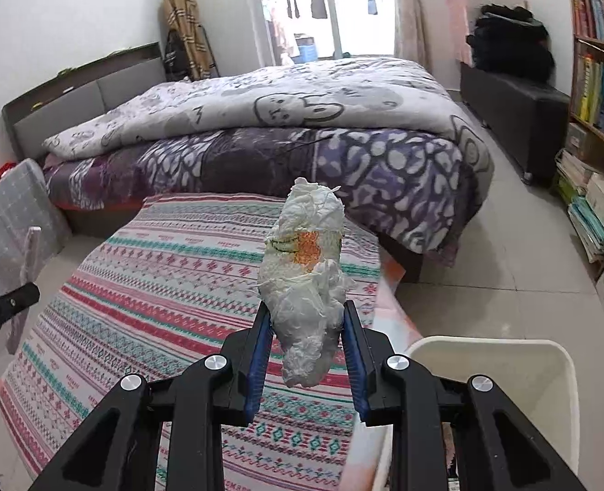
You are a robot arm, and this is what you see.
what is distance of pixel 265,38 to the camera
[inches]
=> 82.5 in or so.
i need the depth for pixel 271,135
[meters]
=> It's about 0.552 m away.
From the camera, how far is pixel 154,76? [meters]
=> Around 1.825 m.
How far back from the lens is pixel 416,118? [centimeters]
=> It's 47.5 cm away.
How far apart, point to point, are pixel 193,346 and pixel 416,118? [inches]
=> The distance is about 21.1 in.
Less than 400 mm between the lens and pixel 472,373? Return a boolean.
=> True
